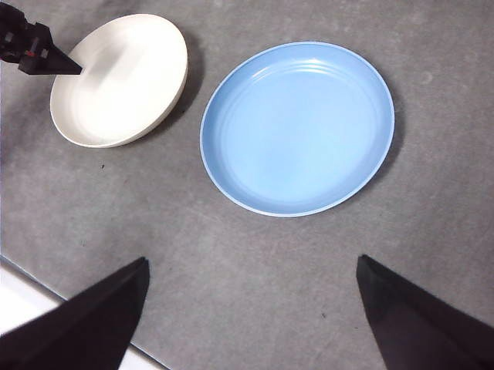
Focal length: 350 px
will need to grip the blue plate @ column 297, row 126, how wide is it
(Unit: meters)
The blue plate @ column 297, row 126: about 0.199m.
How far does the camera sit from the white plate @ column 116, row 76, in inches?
About 18.8in from the camera.
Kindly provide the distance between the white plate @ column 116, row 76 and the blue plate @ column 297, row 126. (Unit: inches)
The distance is about 10.6in.
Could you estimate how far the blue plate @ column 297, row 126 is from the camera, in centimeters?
The blue plate @ column 297, row 126 sits about 37.8cm away.
